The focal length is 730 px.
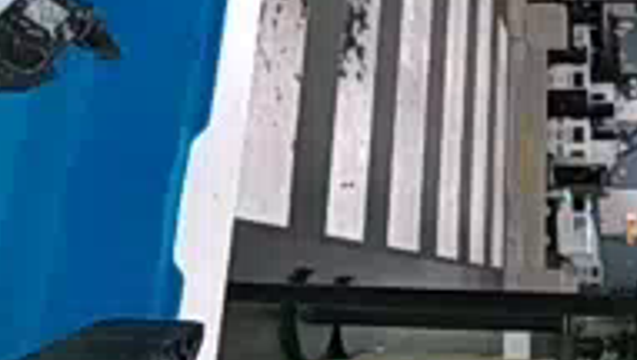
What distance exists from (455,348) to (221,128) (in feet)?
14.518

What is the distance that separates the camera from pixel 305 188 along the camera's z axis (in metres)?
2.602

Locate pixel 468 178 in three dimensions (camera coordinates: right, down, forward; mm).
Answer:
(1076, -9, 5103)

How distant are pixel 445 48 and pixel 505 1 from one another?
2.391 m

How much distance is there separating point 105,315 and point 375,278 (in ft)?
9.628

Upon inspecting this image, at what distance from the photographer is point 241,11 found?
2.139 feet

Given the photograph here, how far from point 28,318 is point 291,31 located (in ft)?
6.930

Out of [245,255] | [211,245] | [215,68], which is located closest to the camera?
[215,68]

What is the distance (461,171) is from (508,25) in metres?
2.400

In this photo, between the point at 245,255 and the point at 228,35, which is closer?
the point at 228,35

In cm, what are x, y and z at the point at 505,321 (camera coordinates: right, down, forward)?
(60.5, 45.9, 231.7)

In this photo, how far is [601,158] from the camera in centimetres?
986.7

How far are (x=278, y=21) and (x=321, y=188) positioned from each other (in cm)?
66.9

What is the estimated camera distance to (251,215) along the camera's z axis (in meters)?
2.281

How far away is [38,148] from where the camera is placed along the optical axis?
45.2 cm

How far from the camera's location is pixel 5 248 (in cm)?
43.4

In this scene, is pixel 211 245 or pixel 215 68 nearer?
pixel 215 68

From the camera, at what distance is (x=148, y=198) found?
1.471ft

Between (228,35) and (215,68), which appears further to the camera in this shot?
(228,35)

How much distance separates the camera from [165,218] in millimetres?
445

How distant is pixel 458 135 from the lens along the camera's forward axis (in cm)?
478.6

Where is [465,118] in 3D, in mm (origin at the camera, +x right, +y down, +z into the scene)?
(1036, -432, 5003)

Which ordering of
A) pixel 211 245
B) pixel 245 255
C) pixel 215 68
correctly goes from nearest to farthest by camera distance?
pixel 215 68 < pixel 211 245 < pixel 245 255
